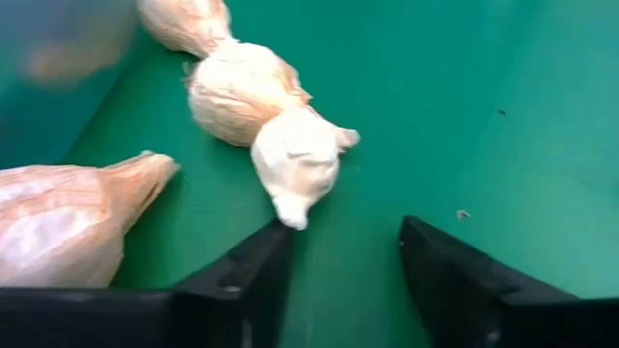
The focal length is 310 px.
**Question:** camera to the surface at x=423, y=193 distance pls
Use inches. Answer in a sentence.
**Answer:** The surface at x=423, y=193 has a depth from the camera of 5.0in.

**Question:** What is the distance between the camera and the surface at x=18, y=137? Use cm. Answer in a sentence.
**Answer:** Along the camera's viewing axis, the surface at x=18, y=137 is 10.5cm out.

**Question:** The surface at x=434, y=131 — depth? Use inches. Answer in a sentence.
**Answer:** The depth of the surface at x=434, y=131 is 5.8in.

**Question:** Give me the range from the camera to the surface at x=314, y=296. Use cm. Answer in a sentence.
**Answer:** In camera coordinates, the surface at x=314, y=296 has a depth of 10.1cm.

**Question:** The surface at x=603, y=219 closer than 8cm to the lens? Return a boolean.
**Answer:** false

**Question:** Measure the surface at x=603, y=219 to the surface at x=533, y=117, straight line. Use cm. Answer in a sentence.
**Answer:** Taking depth into account, the surface at x=603, y=219 and the surface at x=533, y=117 are 5.9cm apart.

